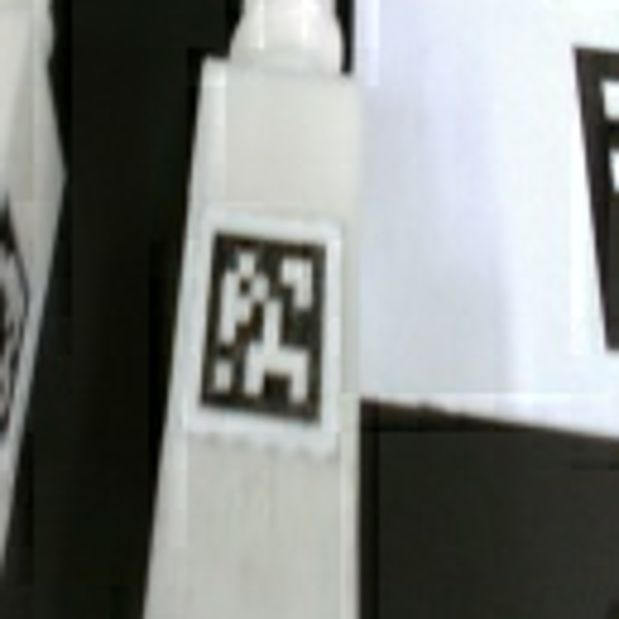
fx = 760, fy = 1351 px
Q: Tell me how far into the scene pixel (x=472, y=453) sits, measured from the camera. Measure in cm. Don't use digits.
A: sixteen centimetres
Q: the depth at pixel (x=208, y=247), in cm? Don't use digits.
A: thirteen centimetres
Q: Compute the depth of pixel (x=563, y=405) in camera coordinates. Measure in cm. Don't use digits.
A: sixteen centimetres
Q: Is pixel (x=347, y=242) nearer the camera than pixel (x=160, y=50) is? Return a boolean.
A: true
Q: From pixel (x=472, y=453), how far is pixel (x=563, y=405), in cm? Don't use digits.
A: two centimetres
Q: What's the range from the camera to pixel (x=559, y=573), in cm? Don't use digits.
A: fifteen centimetres
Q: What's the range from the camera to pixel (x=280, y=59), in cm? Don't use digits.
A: fifteen centimetres
